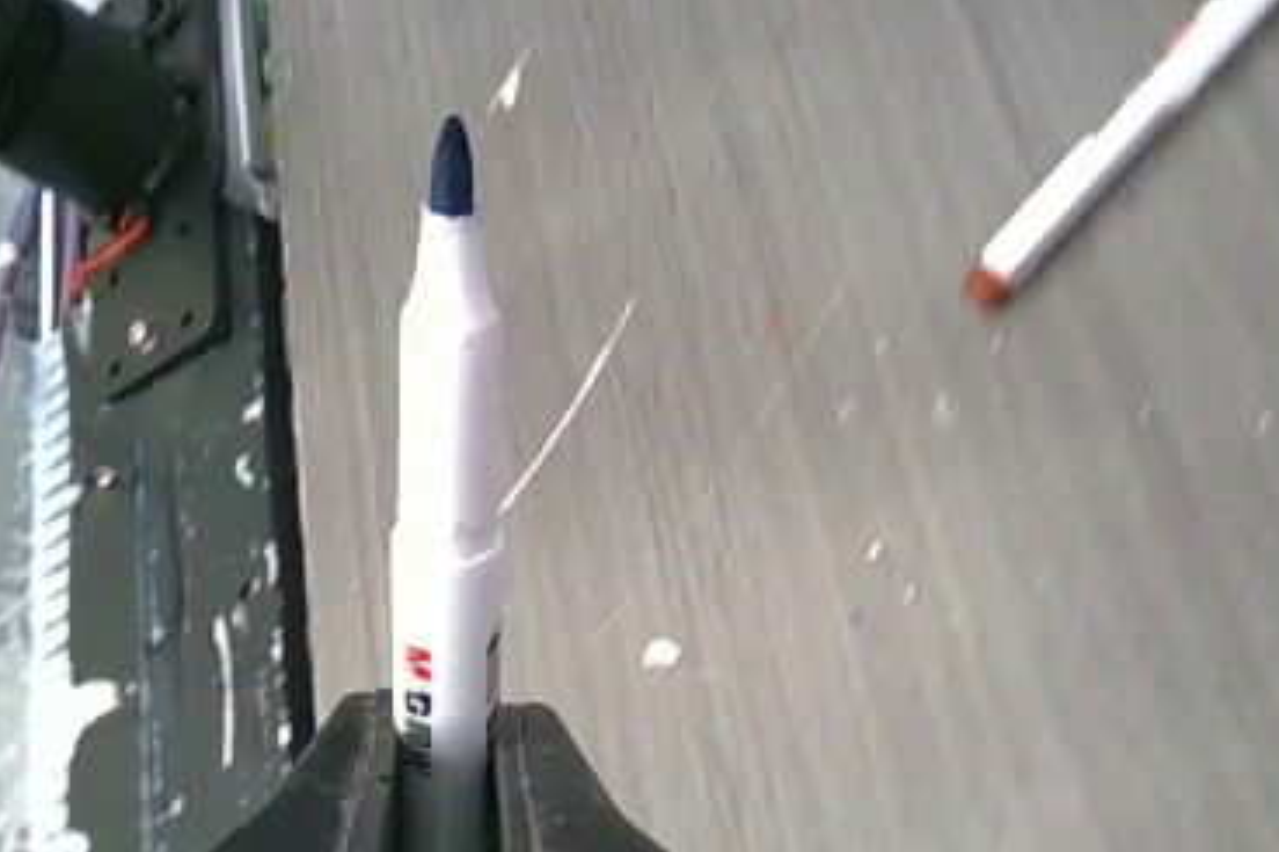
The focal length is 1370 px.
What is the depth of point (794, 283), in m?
0.330
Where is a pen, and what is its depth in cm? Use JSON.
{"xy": [453, 464], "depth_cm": 12.7}
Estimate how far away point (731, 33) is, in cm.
36.3
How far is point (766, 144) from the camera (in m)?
0.346
